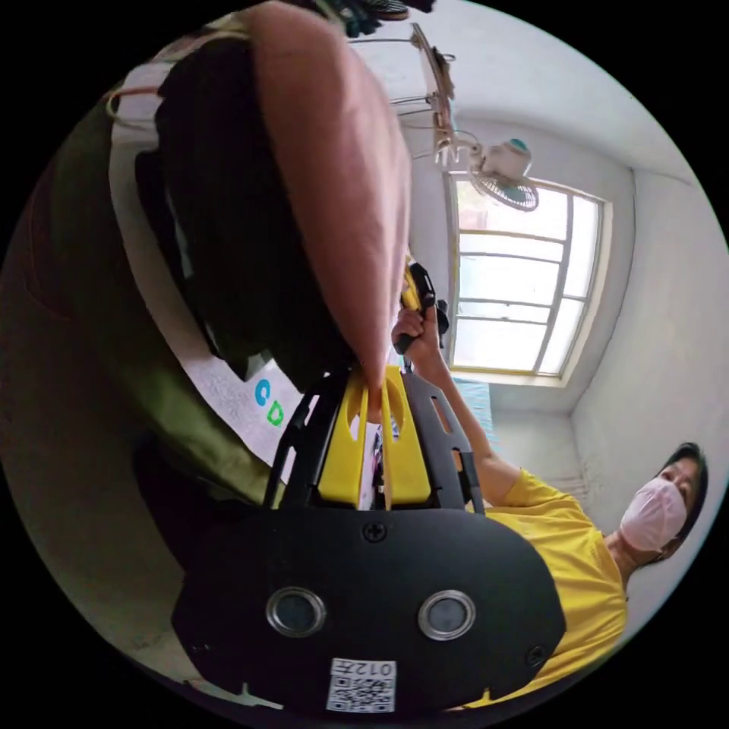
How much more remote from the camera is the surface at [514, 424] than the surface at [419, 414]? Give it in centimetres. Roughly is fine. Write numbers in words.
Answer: Two hundred forty-two centimetres.
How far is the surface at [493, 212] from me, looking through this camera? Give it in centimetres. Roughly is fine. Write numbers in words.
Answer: One hundred fifty centimetres.
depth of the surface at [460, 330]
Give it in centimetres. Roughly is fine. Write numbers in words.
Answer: Two hundred forty-nine centimetres.
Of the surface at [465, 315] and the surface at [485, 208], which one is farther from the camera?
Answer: The surface at [465, 315].
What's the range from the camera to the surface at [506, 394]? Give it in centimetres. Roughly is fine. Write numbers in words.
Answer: Two hundred fifty-three centimetres.
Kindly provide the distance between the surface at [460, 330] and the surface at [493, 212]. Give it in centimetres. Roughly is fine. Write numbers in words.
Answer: One hundred forty-three centimetres.
